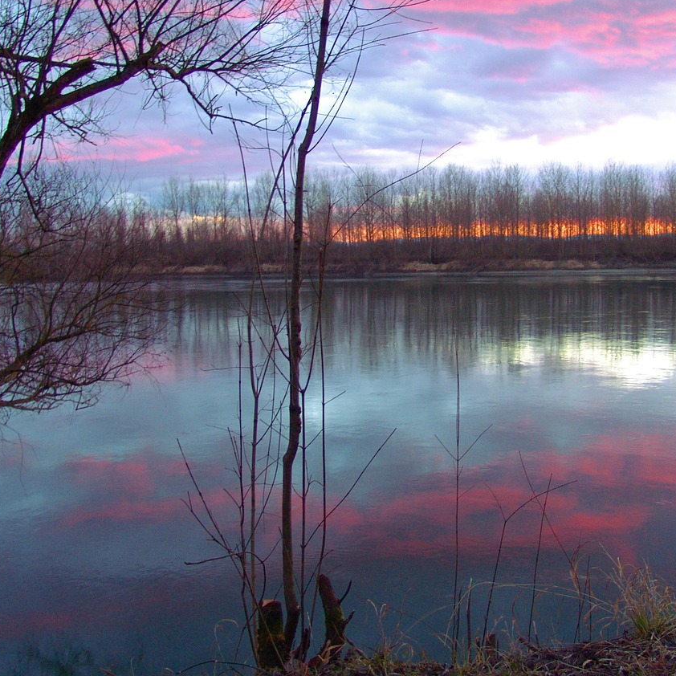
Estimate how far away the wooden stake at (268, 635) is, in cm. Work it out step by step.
Endpoints: (269, 599), (271, 670)
Actual span ≈ 36.0 cm
Span in the image = sqrt((271 - 269)^2 + (670 - 599)^2) = 71 px
Focal length ≈ 690 px
Distance = focal length * actual span / span in the image = 690 * 36.0 / 71 = 349.9 cm
